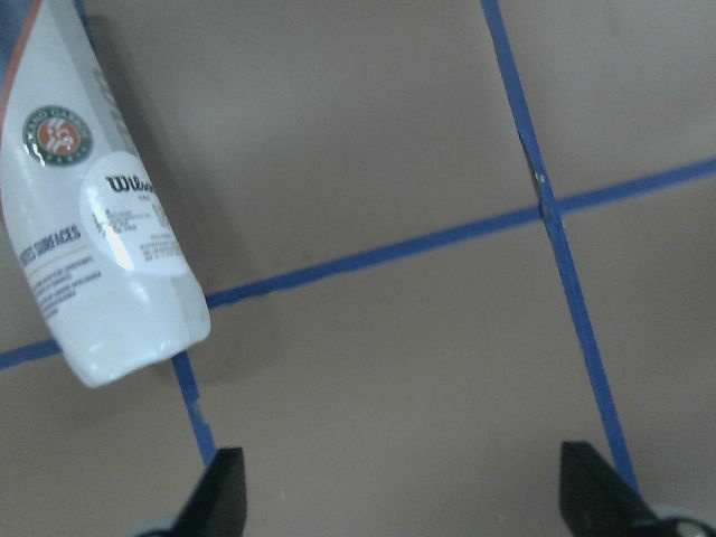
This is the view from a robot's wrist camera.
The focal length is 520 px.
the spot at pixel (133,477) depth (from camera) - 312 millimetres
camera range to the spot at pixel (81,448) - 312 millimetres
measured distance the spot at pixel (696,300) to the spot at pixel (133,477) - 356 millimetres
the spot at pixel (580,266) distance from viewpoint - 313 millimetres
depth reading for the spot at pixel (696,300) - 313 millimetres
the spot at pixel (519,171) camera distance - 312 millimetres
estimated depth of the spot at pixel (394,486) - 313 millimetres
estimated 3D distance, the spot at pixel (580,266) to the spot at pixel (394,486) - 173 millimetres
